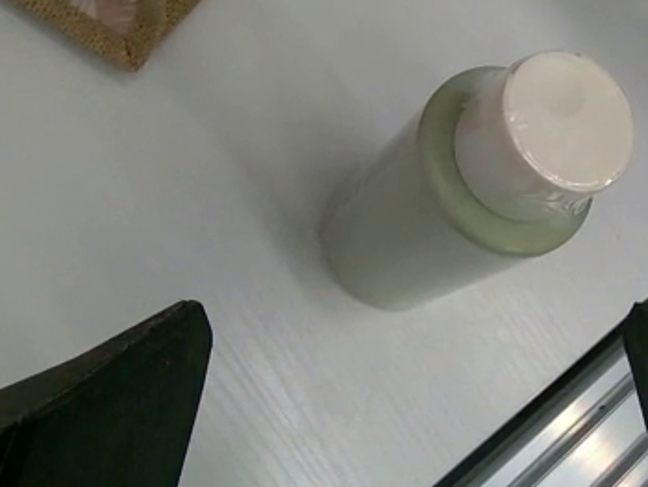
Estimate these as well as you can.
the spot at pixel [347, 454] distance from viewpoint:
32 cm
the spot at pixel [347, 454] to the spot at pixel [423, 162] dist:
15 cm
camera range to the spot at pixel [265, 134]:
35 cm
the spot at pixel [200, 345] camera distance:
15 cm
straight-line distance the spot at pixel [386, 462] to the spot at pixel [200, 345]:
20 cm
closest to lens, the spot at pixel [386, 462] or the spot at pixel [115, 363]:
the spot at pixel [115, 363]
